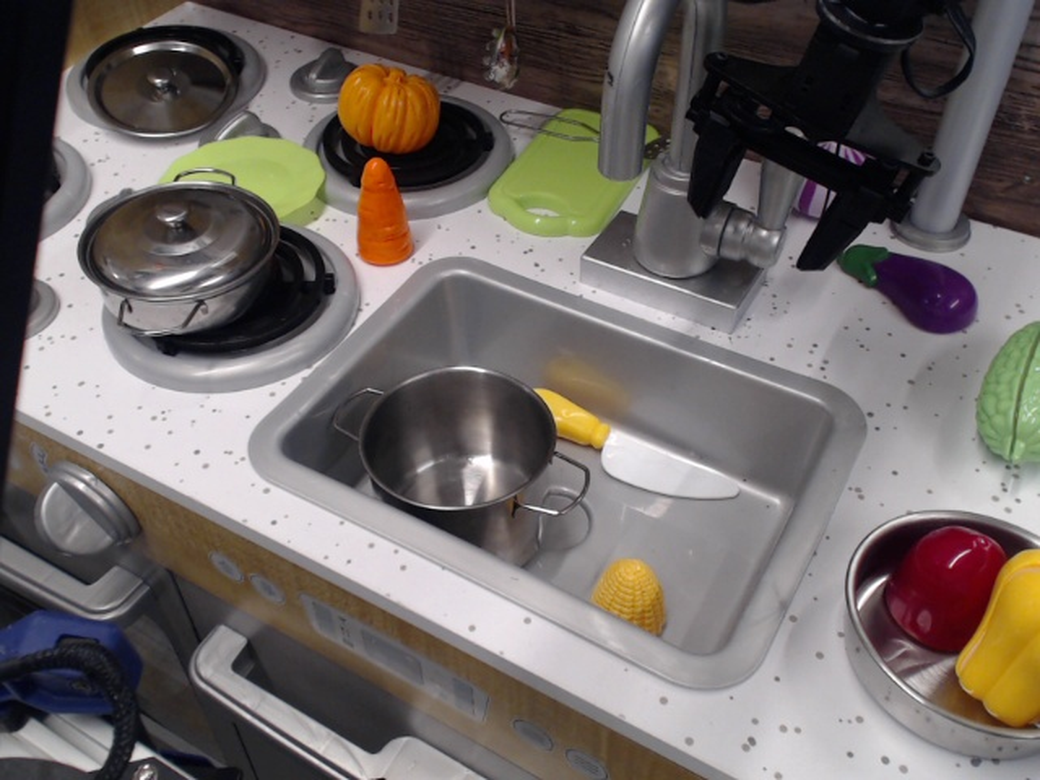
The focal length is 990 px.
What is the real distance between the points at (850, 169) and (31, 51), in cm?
34.9
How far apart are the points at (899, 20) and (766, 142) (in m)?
0.077
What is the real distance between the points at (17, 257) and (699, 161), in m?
0.335
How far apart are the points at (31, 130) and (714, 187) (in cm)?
34.4
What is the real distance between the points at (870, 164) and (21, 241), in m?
0.356
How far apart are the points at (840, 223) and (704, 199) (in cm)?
6.1
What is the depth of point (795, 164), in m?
0.415
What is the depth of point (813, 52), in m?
0.372
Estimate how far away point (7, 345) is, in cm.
14.4
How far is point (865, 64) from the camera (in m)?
0.365
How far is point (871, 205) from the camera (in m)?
0.398
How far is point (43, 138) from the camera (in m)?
0.132
